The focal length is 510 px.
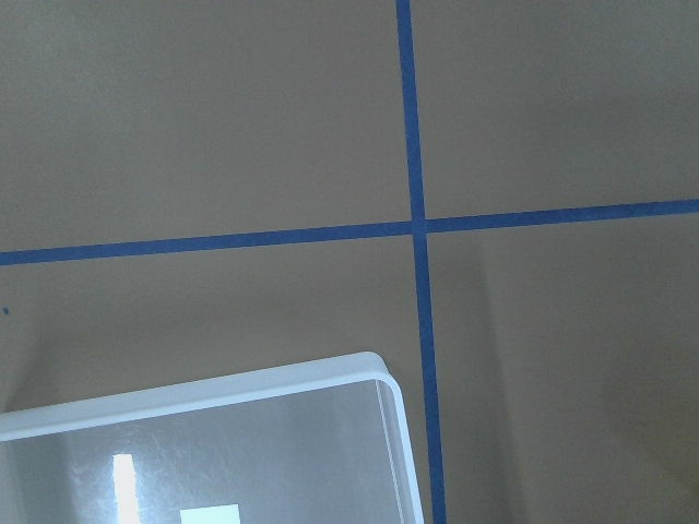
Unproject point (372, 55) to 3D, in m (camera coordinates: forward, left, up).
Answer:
(0.367, -0.017, 0.152)

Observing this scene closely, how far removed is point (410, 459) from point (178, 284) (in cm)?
21.2

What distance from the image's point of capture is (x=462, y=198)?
367mm

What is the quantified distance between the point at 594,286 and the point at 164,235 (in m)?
0.32

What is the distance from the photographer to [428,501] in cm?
37.5

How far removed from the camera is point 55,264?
0.38m

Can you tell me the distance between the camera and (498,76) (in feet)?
1.19

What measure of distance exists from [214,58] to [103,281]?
0.609 ft

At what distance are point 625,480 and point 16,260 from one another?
48.2cm

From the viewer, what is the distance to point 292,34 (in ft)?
1.21

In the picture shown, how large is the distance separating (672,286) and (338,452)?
0.27m

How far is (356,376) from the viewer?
0.914 ft

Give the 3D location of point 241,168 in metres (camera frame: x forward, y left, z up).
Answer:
(0.375, 0.080, 0.071)

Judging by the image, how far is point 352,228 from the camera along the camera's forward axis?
37.2 centimetres

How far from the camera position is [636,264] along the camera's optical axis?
1.188 ft

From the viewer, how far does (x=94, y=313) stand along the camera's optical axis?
38.4 cm

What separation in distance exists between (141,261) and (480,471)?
29.5 centimetres

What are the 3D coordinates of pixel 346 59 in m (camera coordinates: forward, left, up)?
(0.368, 0.002, 0.149)
